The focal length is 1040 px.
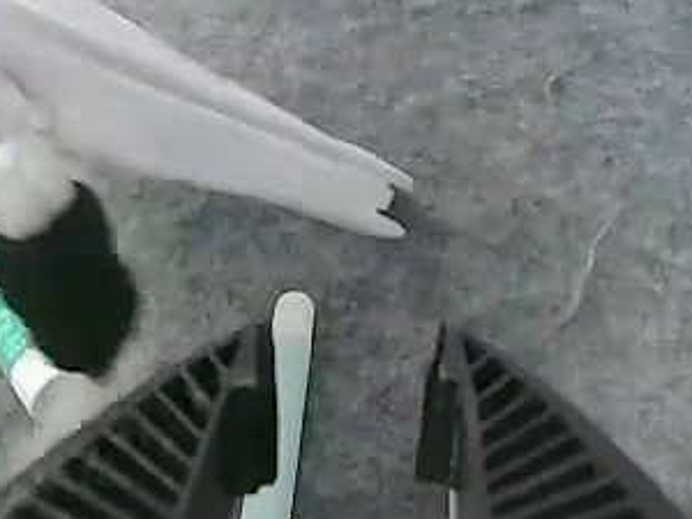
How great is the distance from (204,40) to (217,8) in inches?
0.54

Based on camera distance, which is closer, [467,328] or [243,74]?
[467,328]

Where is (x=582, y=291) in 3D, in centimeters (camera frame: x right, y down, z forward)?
(6.1, 0.8, 27.0)

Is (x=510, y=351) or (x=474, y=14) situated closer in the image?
(x=510, y=351)

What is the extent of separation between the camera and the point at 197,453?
4.21 inches

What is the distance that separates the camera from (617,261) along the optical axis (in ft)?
0.894

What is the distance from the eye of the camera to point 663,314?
26.4cm

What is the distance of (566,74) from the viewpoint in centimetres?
30.2

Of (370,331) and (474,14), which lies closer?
(370,331)

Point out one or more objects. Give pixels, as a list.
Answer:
- pale wooden pencil (268,501)

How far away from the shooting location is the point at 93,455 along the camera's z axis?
0.339 ft

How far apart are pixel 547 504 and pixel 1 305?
22.0cm

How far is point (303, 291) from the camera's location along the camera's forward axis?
11.19 inches

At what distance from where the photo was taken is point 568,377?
0.261 metres

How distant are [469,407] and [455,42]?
0.721 ft

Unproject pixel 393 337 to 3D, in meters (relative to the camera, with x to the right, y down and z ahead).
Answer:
(0.012, 0.020, 0.274)

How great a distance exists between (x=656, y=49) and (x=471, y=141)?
6.2 centimetres

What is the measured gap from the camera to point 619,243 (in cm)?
27.5
